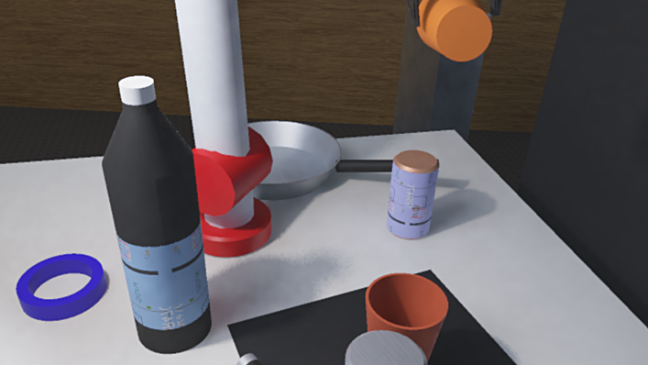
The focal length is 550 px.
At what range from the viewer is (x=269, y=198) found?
910mm

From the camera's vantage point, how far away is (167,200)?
20.78 inches

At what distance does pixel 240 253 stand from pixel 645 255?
0.686 m

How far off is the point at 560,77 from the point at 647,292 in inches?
17.54

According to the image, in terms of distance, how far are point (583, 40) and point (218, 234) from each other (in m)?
0.775

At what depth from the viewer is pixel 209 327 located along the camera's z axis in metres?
0.656

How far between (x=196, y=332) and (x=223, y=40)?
0.342 meters

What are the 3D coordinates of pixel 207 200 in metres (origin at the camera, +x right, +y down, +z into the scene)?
(-0.158, 0.024, 0.745)

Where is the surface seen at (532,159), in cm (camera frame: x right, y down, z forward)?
(46.7, -5.2, 124.3)

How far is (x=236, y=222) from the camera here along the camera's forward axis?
0.782 m

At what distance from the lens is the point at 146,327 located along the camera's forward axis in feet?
2.005

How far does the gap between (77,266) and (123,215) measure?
10.11 inches

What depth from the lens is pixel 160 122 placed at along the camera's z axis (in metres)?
0.517

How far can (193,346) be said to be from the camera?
0.636 m

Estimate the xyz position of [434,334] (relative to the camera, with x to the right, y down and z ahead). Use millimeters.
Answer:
(112, 153, 553)

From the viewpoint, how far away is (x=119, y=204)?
52.8 centimetres

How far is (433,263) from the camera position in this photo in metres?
0.785
